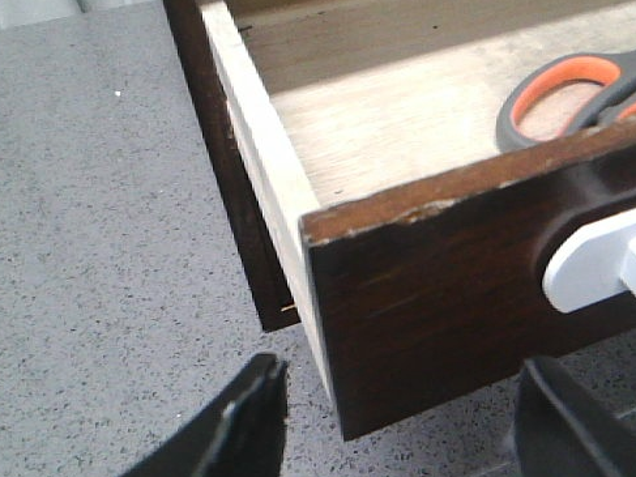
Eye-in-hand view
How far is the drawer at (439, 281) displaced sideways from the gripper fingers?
I'd say 0.9cm to the right.

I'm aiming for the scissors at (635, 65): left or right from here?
Right, that's it.

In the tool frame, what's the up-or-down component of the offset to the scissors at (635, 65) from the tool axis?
Looks like 3.4cm up.

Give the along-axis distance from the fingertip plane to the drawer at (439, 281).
3.1cm or so.

